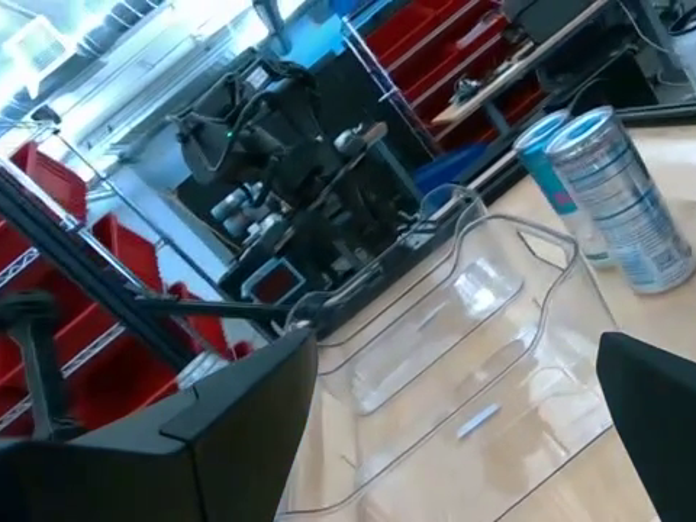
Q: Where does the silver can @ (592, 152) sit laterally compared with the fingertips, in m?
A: 0.105 m right
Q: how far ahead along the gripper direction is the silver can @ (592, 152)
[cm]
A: 21.6 cm
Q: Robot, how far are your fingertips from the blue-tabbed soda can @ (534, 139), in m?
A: 0.305 m
